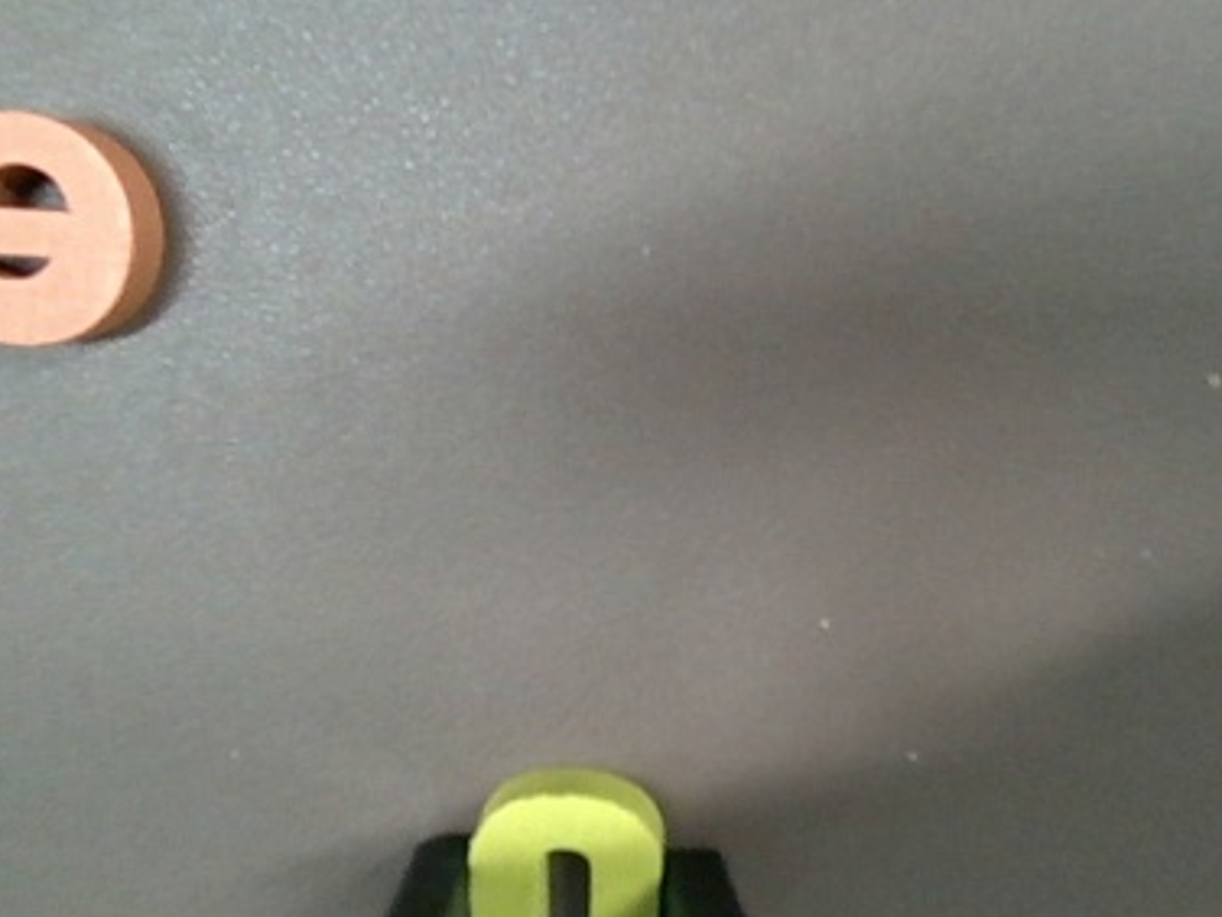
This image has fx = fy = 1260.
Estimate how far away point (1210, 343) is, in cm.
14.0
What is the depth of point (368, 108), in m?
0.14
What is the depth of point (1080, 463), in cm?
14.4
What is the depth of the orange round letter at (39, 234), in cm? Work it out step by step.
True span ≈ 2.5 cm
Endpoints: (39, 115), (39, 346)
Span in the image = 346 - 115 = 231 px
Distance = focal length * true span / span in the image = 1260 * 2.5 / 231 = 13.6 cm
